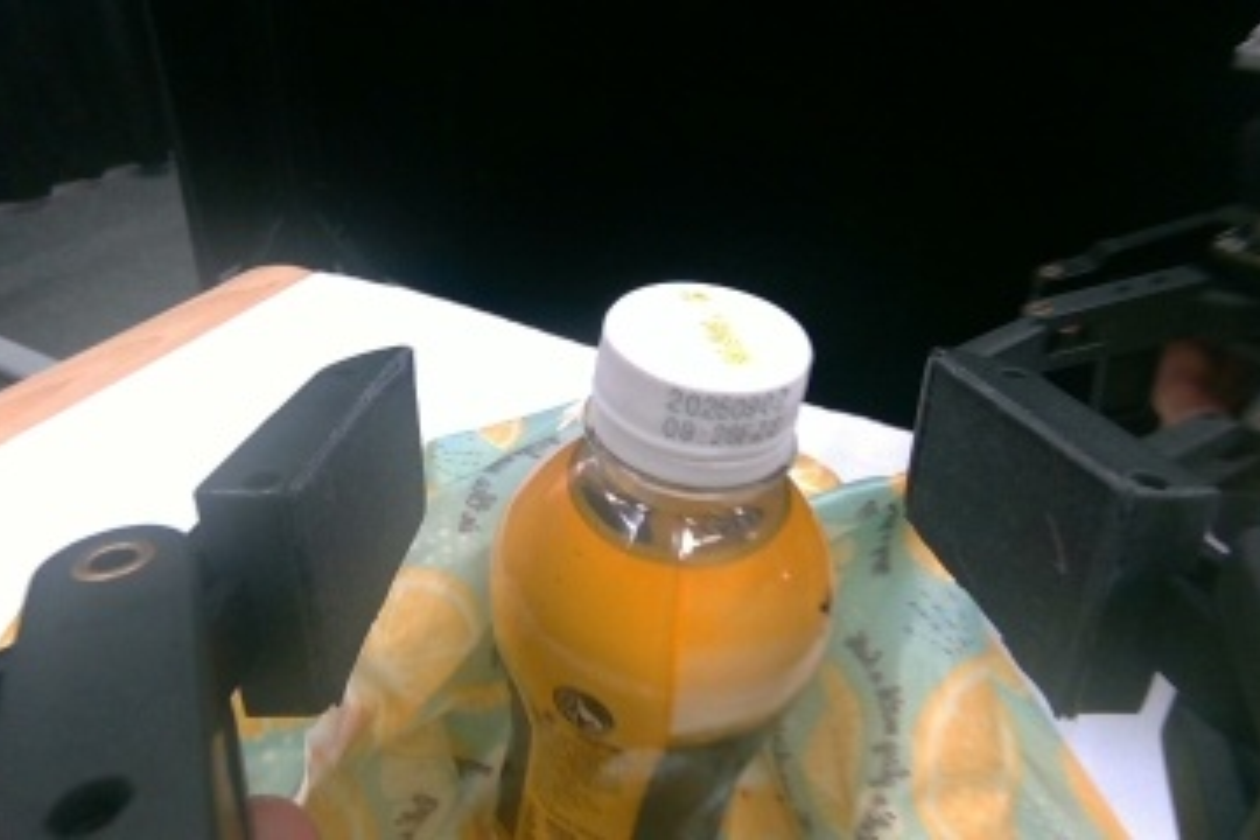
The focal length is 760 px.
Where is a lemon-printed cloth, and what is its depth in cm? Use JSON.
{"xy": [915, 750], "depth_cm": 16.9}
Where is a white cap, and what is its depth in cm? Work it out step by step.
Location: (705, 348)
Endpoints: (596, 365), (798, 404)
Size in pixels = √((798 − 596)² + (404 − 365)²) = 206 px
True size ≈ 2.8 cm
Distance from the camera = focal length × true size ÷ size in pixels = 760 × 2.8 ÷ 206 = 10.3 cm
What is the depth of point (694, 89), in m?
0.95
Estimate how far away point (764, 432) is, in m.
0.10
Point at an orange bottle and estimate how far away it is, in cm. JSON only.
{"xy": [663, 561], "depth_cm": 11.0}
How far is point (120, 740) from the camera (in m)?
0.05
